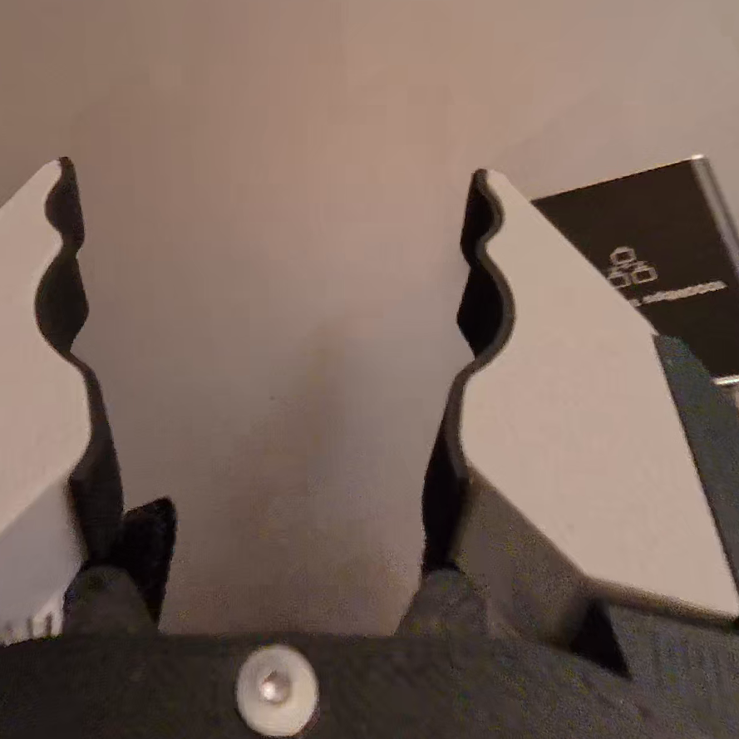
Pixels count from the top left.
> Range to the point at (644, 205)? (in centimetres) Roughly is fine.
Roughly 18 centimetres from the viewpoint.
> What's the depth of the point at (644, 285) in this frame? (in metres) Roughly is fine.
I'd say 0.18 metres.
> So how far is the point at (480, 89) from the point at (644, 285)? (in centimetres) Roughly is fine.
Around 9 centimetres, point to point.
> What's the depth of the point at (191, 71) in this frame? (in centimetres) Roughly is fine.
It's about 19 centimetres away.
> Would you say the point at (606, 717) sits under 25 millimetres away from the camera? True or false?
false
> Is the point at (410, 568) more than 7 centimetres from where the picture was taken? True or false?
true
